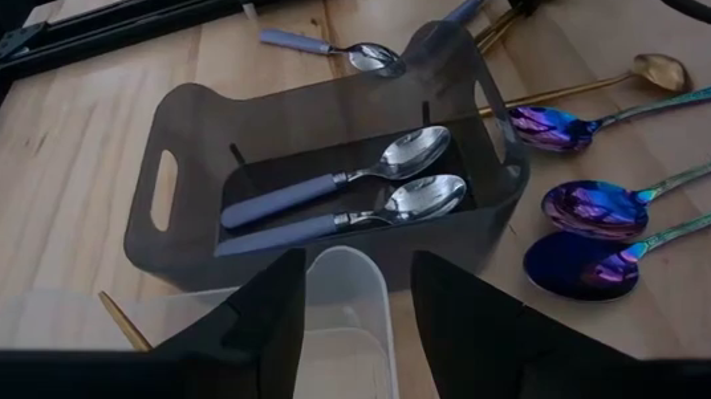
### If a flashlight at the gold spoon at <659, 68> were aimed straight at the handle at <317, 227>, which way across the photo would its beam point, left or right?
Left

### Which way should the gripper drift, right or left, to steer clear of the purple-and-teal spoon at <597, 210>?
Left

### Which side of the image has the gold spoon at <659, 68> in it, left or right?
Right

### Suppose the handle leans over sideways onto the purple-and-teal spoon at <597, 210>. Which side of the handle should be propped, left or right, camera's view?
Right

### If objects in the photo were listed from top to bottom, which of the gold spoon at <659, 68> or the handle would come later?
The handle

